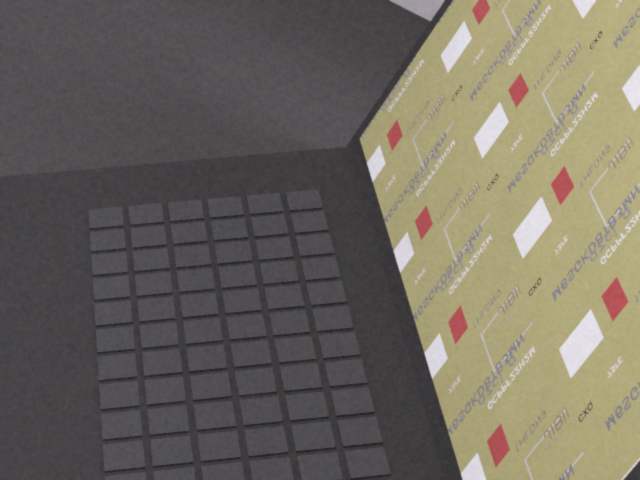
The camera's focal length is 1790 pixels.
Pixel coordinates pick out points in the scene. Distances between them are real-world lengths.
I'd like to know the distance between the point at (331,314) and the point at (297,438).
Somewhere around 0.083 meters.
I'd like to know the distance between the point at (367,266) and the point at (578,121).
Somewhere around 0.147 meters.
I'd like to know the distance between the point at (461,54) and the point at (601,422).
Somewhere around 0.256 meters.
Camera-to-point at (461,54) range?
The depth is 0.825 meters.
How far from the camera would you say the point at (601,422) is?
The depth is 0.619 meters.
